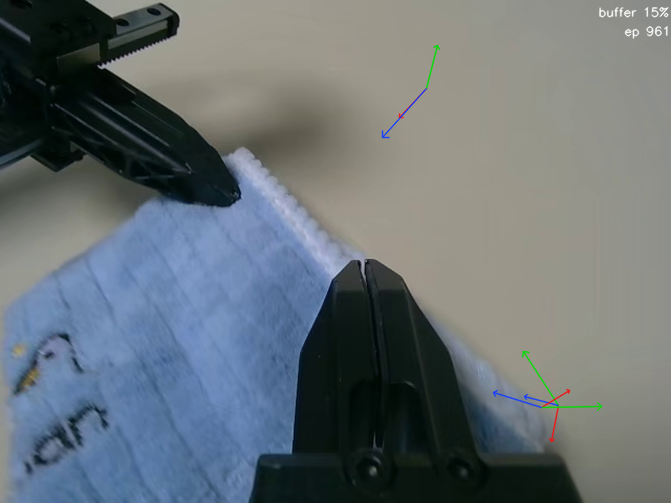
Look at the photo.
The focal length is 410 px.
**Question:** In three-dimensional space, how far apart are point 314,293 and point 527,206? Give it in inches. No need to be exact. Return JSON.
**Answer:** {"estimate_in": 4}

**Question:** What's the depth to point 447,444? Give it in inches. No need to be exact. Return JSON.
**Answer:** {"estimate_in": 3}

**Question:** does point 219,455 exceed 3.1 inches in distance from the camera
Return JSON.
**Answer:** {"estimate": true}

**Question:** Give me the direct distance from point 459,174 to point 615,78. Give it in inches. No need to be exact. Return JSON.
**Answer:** {"estimate_in": 4}

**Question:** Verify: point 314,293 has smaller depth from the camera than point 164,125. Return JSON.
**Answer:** {"estimate": true}

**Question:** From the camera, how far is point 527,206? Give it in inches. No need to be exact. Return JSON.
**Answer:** {"estimate_in": 7}

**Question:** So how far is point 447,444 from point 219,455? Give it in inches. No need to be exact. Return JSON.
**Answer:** {"estimate_in": 4}

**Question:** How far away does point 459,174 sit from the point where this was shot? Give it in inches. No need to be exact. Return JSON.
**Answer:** {"estimate_in": 8}

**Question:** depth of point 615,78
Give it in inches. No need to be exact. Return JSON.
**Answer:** {"estimate_in": 8}

